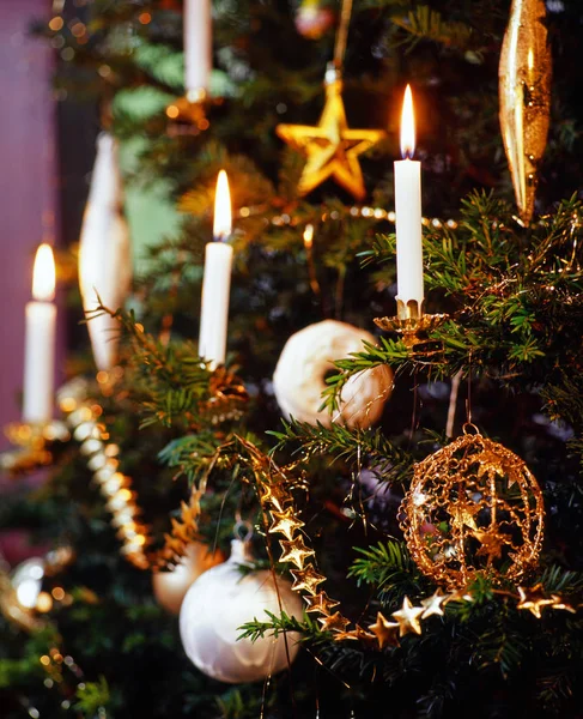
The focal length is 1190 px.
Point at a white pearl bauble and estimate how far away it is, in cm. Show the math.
Position in the image: (230, 614)
Endpoints: (234, 541), (238, 682)
Size in pixels = sqrt((238 - 234)**2 + (682 - 541)**2) = 141 px
Real size ~ 7.2 cm
Depth = focal length * real size / size in pixels = 1190 * 7.2 / 141 = 60.8 cm
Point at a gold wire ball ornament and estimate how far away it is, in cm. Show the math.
Position in the image: (473, 513)
Endpoints: (467, 426), (477, 576)
Size in pixels = sqrt((477 - 467)**2 + (576 - 426)**2) = 150 px
Real size ~ 6.9 cm
Depth = focal length * real size / size in pixels = 1190 * 6.9 / 150 = 54.7 cm
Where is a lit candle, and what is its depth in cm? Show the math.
Position in the image: (410, 215)
Endpoints: (407, 85), (410, 313)
Size in pixels = sqrt((410 - 407)**2 + (313 - 85)**2) = 228 px
Real size ~ 10.2 cm
Depth = focal length * real size / size in pixels = 1190 * 10.2 / 228 = 53.2 cm
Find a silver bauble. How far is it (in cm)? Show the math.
Position in the image: (315, 369)
Endpoints: (281, 352), (383, 404)
Size in pixels = sqrt((383 - 281)**2 + (404 - 352)**2) = 114 px
Real size ~ 6.2 cm
Depth = focal length * real size / size in pixels = 1190 * 6.2 / 114 = 64.7 cm
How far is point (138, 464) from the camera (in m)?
0.878
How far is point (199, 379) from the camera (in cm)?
63.5
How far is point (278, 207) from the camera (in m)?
0.788
